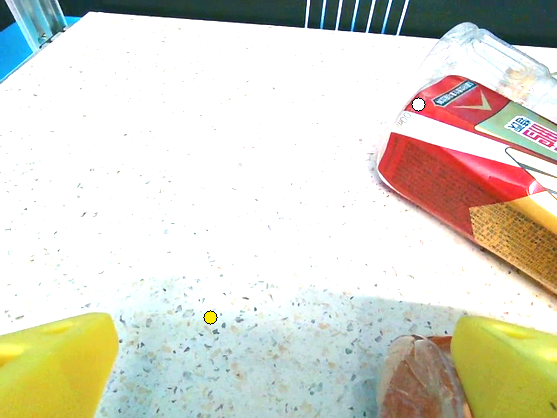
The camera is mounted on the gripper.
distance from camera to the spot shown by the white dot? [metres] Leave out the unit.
0.179
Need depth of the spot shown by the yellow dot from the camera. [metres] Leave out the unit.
0.162
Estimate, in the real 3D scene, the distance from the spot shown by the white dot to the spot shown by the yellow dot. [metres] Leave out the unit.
0.152
